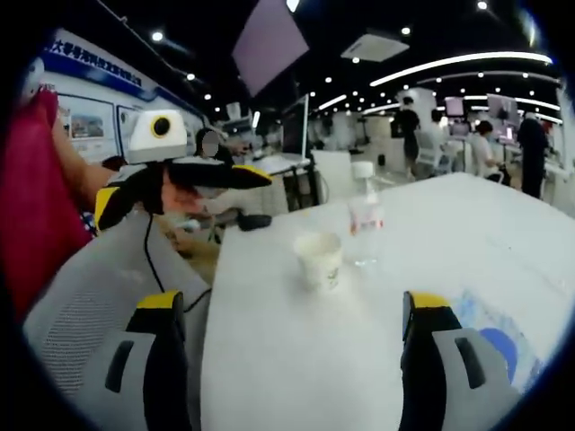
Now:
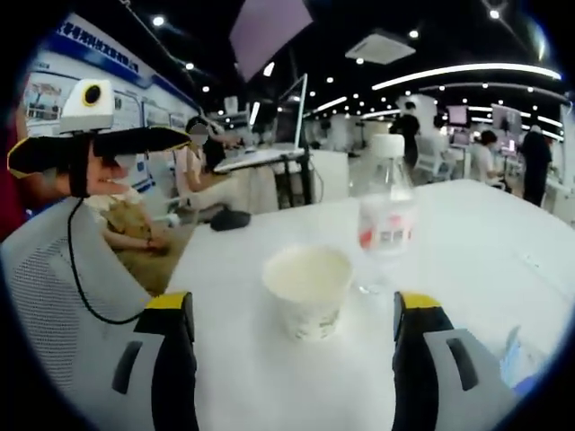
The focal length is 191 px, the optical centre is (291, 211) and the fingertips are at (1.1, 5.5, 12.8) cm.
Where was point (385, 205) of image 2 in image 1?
[363, 208]
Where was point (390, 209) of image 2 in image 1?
[366, 210]
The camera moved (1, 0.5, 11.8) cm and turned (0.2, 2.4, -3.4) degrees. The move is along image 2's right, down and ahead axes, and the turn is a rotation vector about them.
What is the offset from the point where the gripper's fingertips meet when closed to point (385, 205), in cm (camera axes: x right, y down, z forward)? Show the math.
Match in image 1: (363, 208)
Lens distortion: too large to triangulate
Estimated depth ≈ 15.4 cm
Right of the camera ≈ 8.3 cm
Down from the camera ≈ -0.6 cm
Offset = (right, down, depth) − fingertips = (8.3, -0.6, 15.4) − (1.1, 5.5, 12.8) = (7.2, -6.1, 2.6) cm
Between the fingers? no
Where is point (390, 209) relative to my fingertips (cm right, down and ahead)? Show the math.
Match in image 1: (366, 210)
Lens distortion: too large to triangulate
Estimated depth ≈ 15.3 cm
Right of the camera ≈ 8.7 cm
Down from the camera ≈ -0.2 cm
Offset = (right, down, depth) − fingertips = (8.7, -0.2, 15.3) − (1.1, 5.5, 12.8) = (7.6, -5.7, 2.5) cm
Between the fingers? no
